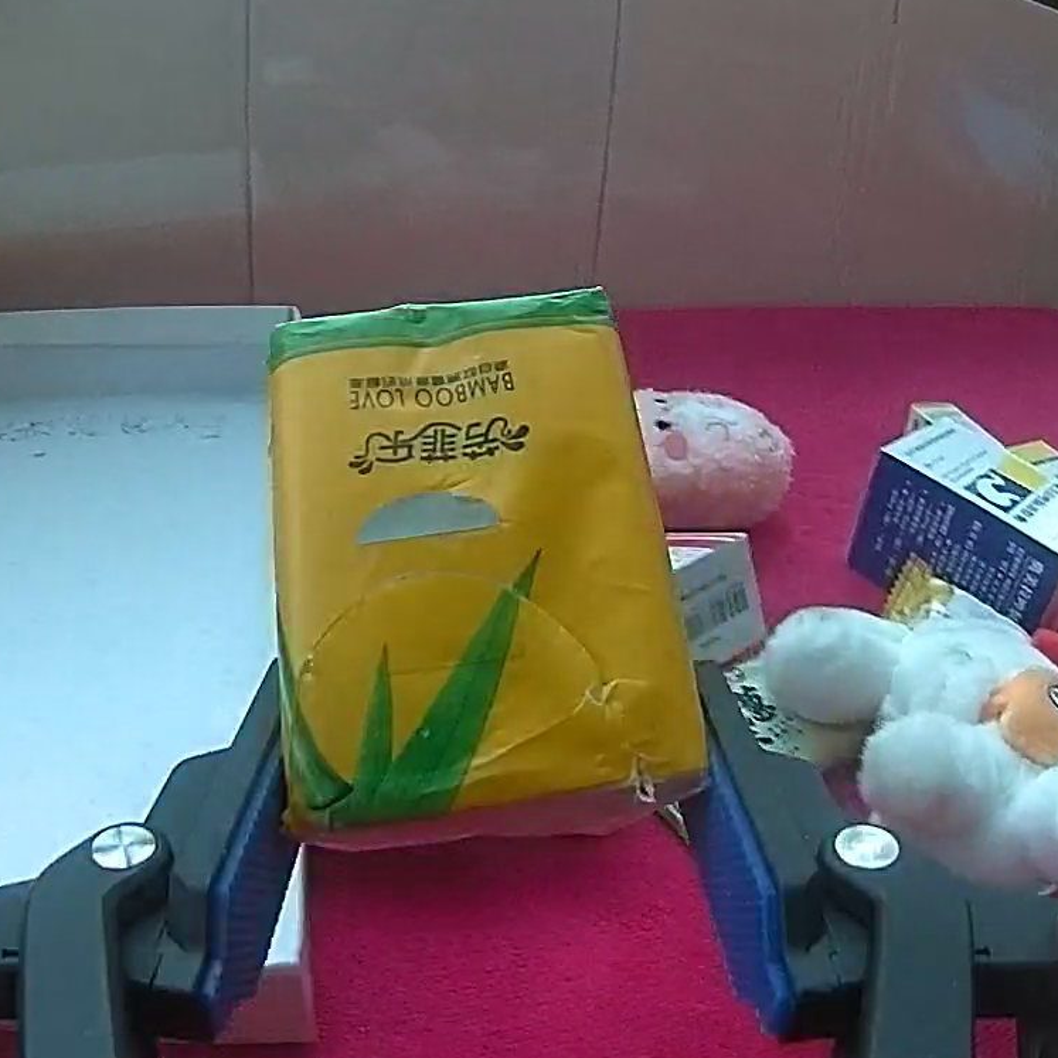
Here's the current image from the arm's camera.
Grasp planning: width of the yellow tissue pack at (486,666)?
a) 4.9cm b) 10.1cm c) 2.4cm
a) 4.9cm

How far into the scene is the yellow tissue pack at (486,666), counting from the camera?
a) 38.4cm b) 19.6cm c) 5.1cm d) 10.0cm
d) 10.0cm

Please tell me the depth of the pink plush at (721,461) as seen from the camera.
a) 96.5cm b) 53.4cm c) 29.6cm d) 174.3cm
c) 29.6cm

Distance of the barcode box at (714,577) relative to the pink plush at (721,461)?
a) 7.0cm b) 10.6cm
a) 7.0cm

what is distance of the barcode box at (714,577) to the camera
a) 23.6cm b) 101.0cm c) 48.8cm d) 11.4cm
a) 23.6cm

